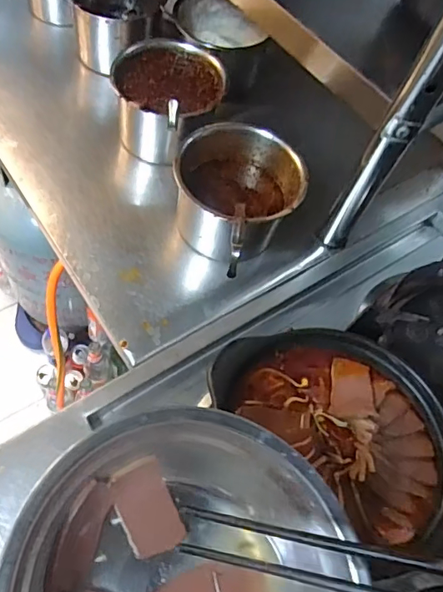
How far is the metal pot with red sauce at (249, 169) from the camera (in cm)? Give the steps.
Edge pixels: (240, 122), (240, 262)
True size ≈ 17.7 cm
Size in pixels = 262 - 122 = 140 px
Focal length ≈ 510 px
Distance = focal length × true size / size in pixels = 510 × 17.7 / 140 = 64.5 cm
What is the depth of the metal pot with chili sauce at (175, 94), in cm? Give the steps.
Edge pixels: (168, 39), (168, 165)
True size ≈ 17.9 cm
Size in pixels = 165 - 39 = 126 px
Distance = focal length × true size / size in pixels = 510 × 17.9 / 126 = 72.5 cm
